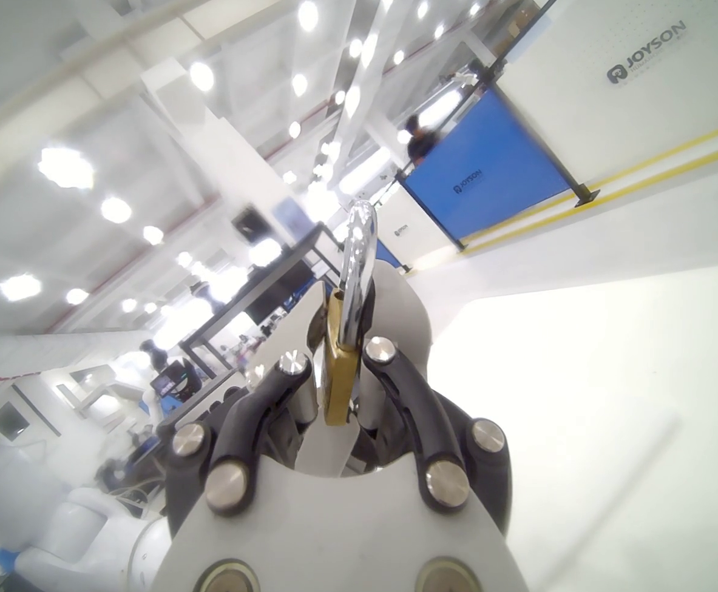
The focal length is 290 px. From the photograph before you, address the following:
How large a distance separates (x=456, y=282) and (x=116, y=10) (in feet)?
11.604

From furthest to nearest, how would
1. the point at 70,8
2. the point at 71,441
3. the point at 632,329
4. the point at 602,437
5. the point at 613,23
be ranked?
the point at 71,441, the point at 70,8, the point at 613,23, the point at 632,329, the point at 602,437

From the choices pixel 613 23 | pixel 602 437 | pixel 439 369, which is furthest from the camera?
pixel 613 23

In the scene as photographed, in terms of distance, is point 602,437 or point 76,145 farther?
point 76,145

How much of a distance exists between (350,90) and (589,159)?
11.354 feet

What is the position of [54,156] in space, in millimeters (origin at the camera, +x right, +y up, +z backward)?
(-2609, 1190, -2171)

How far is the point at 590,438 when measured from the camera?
27.8cm

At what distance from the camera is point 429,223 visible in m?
3.280

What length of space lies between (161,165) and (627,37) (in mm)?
4127

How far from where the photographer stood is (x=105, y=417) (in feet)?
14.774

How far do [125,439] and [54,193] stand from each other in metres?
3.866

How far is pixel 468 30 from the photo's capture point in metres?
4.385

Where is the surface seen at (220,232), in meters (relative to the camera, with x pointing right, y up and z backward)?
(-2.460, 1.129, -4.972)

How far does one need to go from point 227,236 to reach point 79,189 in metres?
2.386

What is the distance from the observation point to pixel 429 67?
4.729m

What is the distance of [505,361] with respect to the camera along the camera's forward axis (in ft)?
1.506

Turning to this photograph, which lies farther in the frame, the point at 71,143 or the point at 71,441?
the point at 71,441

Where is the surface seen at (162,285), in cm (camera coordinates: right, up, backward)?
(-362.0, 18.0, -510.2)

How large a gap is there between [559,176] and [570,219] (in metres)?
0.365

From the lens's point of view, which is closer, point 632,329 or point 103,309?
point 632,329

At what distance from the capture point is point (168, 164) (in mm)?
3255

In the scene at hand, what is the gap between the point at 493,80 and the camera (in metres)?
1.904

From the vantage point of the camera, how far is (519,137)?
2.067m
